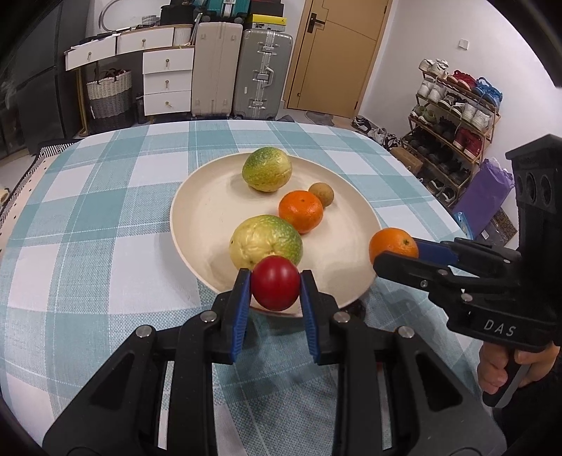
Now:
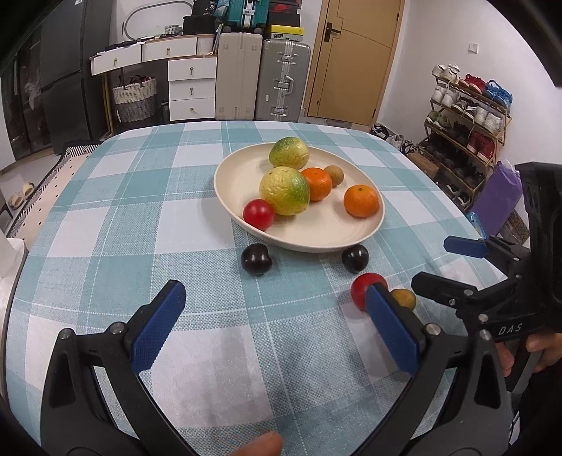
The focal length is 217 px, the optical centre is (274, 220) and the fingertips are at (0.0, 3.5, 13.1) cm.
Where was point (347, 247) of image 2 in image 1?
[342, 307]
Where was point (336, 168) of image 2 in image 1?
[325, 186]
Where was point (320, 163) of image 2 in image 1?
[305, 178]
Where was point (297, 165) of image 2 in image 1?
[277, 184]
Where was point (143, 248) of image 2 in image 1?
[97, 306]
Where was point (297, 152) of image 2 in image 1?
[277, 168]
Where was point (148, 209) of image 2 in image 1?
[99, 249]
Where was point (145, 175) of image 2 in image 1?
[98, 199]
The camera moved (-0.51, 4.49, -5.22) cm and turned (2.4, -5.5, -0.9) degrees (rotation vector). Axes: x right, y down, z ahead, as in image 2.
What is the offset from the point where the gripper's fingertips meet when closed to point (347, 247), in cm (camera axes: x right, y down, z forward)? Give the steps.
In image 1: (342, 307)
Lens distortion: small
Corrected for the turn = (342, 307) rotated by (-2.4, 5.5, 0.9) degrees = (366, 322)
Parallax in y = 322 - 247 = 75 px
Pixels from centre = 322 - 220 = 102 px
Depth = (focal length * move down - pixels from centre * move ahead) / parallax = (217 * 4.49 - 102 * (-5.22)) / 75 = (974.33 - (-532.44)) / 75 = 1506.77 / 75 = 20.1 cm
Right of the camera ~ 7.0 cm
Down from the camera ~ 2.7 cm
Offset = (right, down, depth) - fingertips = (7.0, 2.7, 20.1) - (0.0, 3.5, 13.1) = (7.0, -0.8, 7.0) cm
Between the fingers? no
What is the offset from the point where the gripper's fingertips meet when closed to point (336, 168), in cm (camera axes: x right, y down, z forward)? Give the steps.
In image 1: (325, 186)
Lens distortion: too large to triangulate
Estimated depth ~ 28.9 cm
Right of the camera ~ 8.6 cm
Down from the camera ~ -7.2 cm
Offset = (right, down, depth) - fingertips = (8.6, -7.2, 28.9) - (0.0, 3.5, 13.1) = (8.6, -10.7, 15.8) cm
Between the fingers? no
